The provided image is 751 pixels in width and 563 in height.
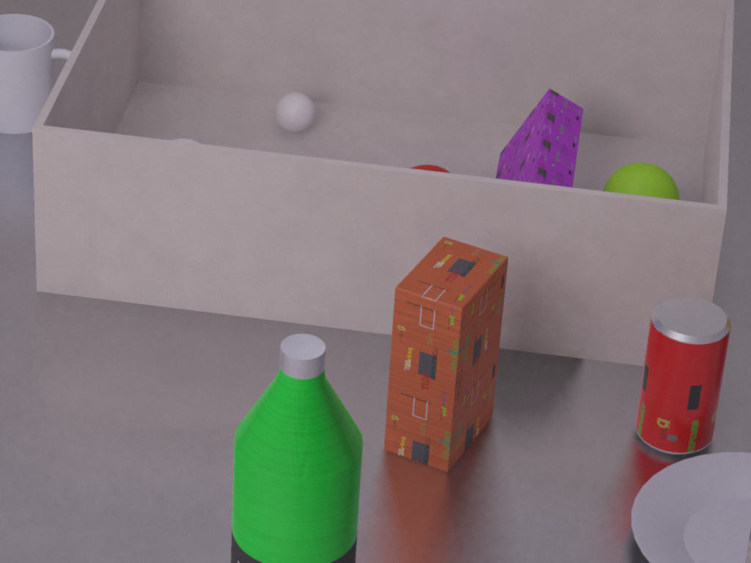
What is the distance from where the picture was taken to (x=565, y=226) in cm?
210.9

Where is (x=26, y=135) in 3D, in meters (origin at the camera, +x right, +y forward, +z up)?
(-0.348, 2.448, 0.145)

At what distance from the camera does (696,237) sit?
6.880 ft

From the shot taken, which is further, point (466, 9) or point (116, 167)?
point (466, 9)

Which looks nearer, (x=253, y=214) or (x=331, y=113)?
(x=253, y=214)

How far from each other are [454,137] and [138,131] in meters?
0.318

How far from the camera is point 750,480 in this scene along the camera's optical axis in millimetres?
2032

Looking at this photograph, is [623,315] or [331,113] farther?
[331,113]

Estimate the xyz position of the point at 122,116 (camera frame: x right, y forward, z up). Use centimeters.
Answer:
(-25.5, 248.3, 16.7)

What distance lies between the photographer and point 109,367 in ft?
6.996

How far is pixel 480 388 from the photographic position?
204.9cm

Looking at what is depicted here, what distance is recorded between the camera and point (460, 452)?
2.052 m

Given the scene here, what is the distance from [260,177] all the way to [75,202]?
171 mm

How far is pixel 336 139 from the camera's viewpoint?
2.469 m

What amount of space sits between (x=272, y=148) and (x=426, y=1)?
21.2cm

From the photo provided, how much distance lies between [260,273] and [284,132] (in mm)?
329

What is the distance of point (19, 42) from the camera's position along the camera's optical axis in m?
2.480
